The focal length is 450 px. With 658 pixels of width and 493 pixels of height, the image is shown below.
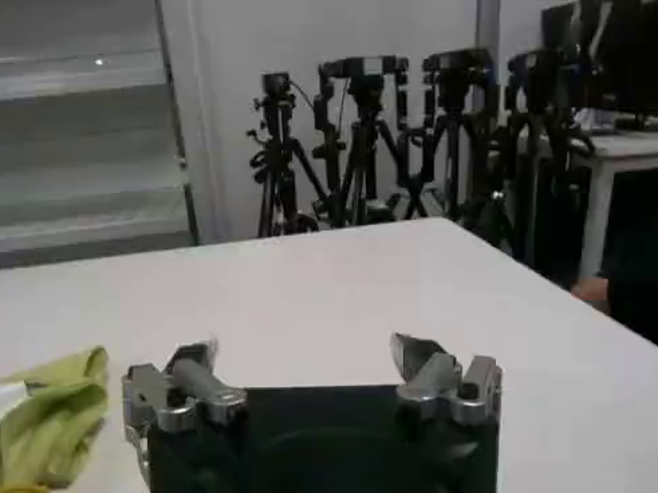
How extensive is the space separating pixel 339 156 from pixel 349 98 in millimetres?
260

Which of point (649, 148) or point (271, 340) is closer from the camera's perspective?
point (271, 340)

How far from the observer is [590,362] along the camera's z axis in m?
0.366

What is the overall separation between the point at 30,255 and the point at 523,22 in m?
1.940

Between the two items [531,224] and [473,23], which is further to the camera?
[473,23]

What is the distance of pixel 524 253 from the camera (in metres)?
1.392

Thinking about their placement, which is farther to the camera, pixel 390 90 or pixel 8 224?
pixel 390 90

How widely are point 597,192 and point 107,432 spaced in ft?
4.666

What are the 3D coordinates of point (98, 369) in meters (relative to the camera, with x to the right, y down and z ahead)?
(-0.200, 0.106, 0.368)

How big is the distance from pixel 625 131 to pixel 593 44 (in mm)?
324

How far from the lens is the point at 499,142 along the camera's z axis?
131.2 cm

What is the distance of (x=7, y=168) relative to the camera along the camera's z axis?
1.338 m

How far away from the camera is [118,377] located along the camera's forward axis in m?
0.379

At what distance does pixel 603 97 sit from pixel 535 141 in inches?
14.15

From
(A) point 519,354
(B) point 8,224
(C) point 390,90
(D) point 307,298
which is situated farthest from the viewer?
(C) point 390,90

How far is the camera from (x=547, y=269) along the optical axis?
149.6cm

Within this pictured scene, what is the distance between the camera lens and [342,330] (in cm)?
43.7

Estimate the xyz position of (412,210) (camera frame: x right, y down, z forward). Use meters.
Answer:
(0.258, -0.110, 1.418)

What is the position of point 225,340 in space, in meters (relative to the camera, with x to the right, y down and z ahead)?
(-0.102, 0.093, 0.430)

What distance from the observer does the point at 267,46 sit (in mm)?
1563

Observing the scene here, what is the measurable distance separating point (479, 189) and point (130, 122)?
3.575 ft

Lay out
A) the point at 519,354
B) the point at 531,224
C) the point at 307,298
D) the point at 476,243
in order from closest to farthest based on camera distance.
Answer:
the point at 519,354, the point at 307,298, the point at 476,243, the point at 531,224

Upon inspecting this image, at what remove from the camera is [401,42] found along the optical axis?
165.9cm
